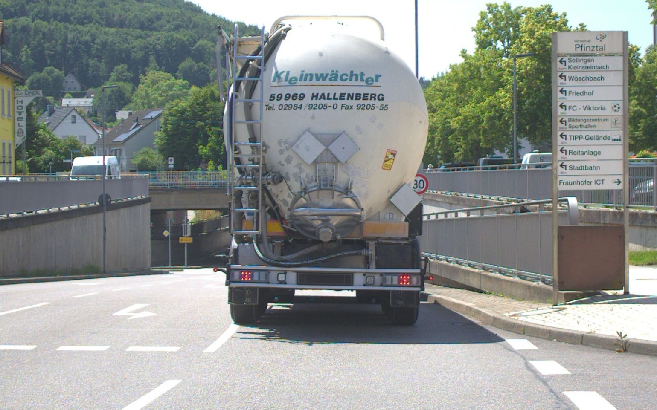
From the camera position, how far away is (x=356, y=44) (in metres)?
17.2

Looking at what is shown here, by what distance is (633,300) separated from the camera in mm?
19487

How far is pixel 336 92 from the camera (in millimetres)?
16997

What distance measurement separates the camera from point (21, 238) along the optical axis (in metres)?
44.9

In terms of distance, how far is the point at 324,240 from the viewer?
1749 cm

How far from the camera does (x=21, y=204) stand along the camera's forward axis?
45367 millimetres

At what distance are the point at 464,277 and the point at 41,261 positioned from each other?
18.5 meters

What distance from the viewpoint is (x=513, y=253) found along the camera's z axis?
27.6 meters

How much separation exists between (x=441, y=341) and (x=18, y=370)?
570 centimetres

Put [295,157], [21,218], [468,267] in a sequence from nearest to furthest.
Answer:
[295,157] < [468,267] < [21,218]

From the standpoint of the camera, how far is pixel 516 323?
19.1 meters

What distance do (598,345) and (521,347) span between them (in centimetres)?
93

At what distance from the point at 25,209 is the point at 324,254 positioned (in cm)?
3036

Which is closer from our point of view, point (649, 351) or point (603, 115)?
point (649, 351)

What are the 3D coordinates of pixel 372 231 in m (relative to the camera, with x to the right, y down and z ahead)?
(0.53, 0.31, 17.61)

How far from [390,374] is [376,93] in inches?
195

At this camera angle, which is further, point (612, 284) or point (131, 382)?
point (612, 284)

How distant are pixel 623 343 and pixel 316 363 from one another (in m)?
3.37

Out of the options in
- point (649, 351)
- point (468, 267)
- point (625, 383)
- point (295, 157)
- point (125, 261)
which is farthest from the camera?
point (125, 261)

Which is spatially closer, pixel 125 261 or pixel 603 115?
pixel 603 115

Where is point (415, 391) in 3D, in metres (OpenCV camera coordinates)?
(0.69, 1.45, 11.49)

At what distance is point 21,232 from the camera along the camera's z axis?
147 ft

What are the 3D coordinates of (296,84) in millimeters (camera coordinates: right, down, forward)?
(-378, -1403, 17098)
